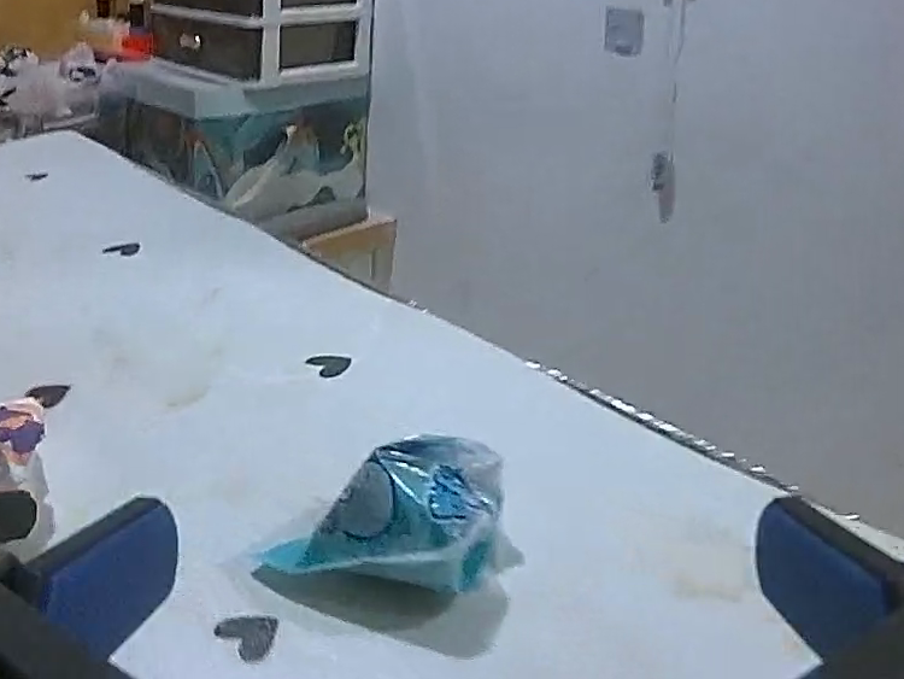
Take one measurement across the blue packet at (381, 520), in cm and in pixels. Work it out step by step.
Physical size ~ 5.7 cm
Endpoints: (376, 581), (388, 444)
Size in pixels = sqrt((388 - 376)**2 + (581 - 444)**2) = 138 px
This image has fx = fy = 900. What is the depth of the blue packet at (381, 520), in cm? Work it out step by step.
Depth = focal length * physical size / size in pixels = 900 * 5.7 / 138 = 37.2 cm
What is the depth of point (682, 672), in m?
0.323
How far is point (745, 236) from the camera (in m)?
1.001
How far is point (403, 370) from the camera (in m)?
0.536
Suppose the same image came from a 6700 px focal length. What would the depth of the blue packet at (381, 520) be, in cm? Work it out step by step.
Depth = focal length * physical size / size in pixels = 6700 * 5.7 / 138 = 276.7 cm
